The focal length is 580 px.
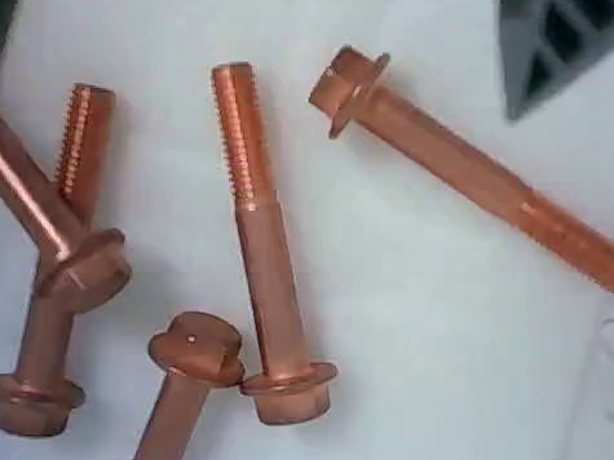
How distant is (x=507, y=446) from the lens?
20.0cm

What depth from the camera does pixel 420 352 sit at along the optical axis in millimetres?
201

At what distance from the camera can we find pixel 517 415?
20.0cm

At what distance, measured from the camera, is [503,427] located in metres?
0.200

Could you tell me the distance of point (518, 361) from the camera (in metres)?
0.200

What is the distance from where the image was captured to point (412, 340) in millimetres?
201

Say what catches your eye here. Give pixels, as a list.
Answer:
- single bolt (481,188)

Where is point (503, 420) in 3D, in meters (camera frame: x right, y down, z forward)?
(0.067, 0.065, 0.200)

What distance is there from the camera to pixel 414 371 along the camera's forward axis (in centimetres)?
20.1

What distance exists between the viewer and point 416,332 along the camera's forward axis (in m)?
0.201
